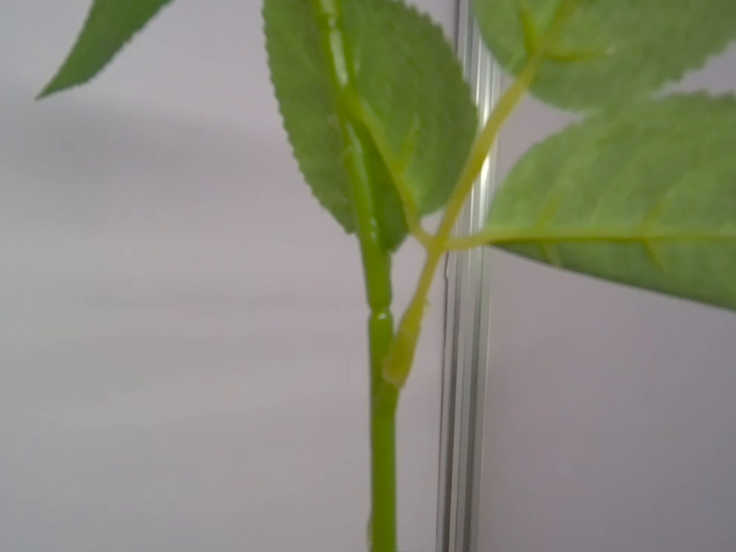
From the look of it, point [558, 84] is 8.1 centimetres from the camera.
The camera is separated from point [186, 508] by 35.5 centimetres.
Out of point [650, 51] and point [43, 156], the one further from the camera is point [43, 156].
From where the picture was taken, point [663, 207] is about 7.2 centimetres away.
